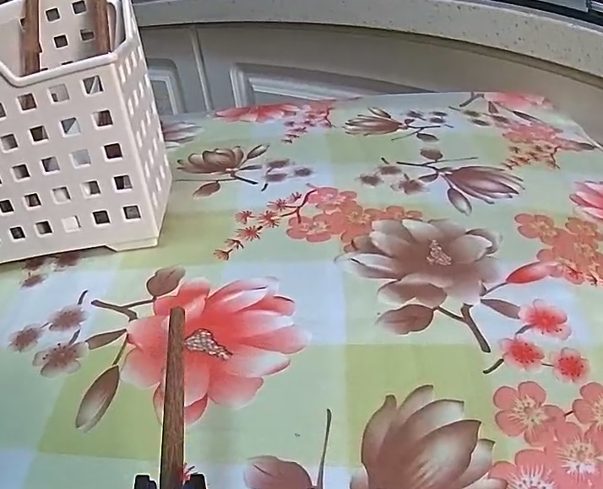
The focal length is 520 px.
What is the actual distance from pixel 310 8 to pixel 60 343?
0.478m

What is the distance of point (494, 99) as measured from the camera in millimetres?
451

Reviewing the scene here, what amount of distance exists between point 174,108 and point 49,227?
636mm

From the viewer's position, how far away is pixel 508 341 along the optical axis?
0.666 ft

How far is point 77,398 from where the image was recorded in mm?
183

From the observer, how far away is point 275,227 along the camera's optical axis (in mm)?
282

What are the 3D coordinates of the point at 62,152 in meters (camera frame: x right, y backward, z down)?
(-0.112, -0.234, -0.049)

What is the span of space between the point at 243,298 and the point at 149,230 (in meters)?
0.070

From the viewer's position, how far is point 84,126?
0.229 metres

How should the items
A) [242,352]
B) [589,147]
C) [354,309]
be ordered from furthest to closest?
[589,147]
[354,309]
[242,352]

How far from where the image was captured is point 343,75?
60.3 cm

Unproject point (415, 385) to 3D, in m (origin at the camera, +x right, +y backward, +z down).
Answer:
(0.043, -0.185, 0.049)

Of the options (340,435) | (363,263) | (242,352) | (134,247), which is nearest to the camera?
(340,435)

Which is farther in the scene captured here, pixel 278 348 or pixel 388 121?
pixel 388 121

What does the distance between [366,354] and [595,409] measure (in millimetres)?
96

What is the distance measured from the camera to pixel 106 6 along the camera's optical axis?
259mm

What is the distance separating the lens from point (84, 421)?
17.4cm

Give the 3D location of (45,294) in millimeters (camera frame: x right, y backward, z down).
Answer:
(-131, -245, 23)

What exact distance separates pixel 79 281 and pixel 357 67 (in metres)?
0.439

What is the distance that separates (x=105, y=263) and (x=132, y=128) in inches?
2.99

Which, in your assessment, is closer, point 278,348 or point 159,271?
point 278,348

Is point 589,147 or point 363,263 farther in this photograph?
point 589,147

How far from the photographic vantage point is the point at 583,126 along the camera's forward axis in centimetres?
42.7
